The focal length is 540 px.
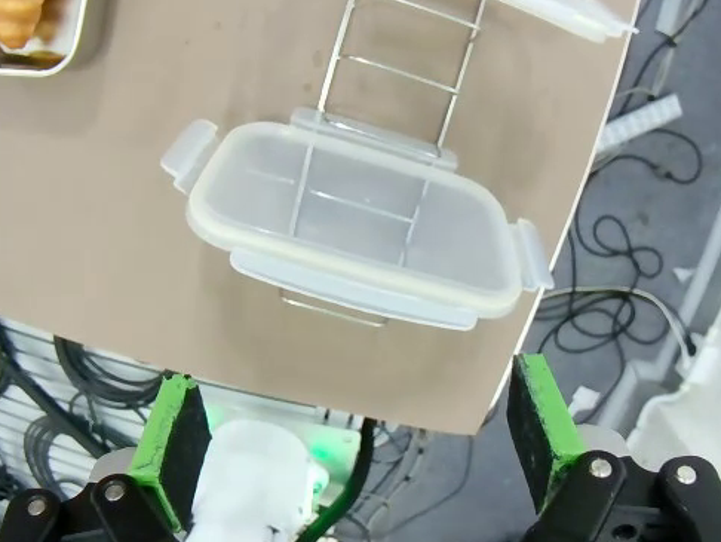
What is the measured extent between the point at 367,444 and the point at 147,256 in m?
0.38

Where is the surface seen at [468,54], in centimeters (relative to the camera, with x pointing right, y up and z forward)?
(7.6, 15.4, 36.1)

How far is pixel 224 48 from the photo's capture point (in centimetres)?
36.4

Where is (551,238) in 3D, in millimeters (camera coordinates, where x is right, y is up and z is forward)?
(152, 26, 415)

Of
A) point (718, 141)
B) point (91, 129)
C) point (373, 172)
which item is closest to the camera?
point (373, 172)

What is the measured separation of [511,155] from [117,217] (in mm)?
314

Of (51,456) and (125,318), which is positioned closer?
(125,318)

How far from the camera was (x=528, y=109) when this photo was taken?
0.38 metres

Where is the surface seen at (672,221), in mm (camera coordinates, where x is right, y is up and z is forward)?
(872, 134, 1338)

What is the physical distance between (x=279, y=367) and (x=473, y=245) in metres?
0.23

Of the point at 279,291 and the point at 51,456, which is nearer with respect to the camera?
the point at 279,291

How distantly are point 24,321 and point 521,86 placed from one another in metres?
0.48

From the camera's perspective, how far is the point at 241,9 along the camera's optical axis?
35.4 cm

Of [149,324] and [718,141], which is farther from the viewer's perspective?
[718,141]

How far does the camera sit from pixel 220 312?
439 millimetres

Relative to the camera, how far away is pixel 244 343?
1.472ft

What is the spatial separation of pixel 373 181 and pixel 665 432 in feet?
4.67

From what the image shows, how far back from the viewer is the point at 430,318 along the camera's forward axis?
264 millimetres

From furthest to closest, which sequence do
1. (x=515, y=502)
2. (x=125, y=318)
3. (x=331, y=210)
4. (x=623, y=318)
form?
(x=515, y=502) > (x=623, y=318) > (x=125, y=318) > (x=331, y=210)

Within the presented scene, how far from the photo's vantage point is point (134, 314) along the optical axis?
440 mm

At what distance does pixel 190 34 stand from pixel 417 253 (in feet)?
0.79

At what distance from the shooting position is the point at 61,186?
0.40m

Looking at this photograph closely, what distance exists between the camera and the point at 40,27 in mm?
351
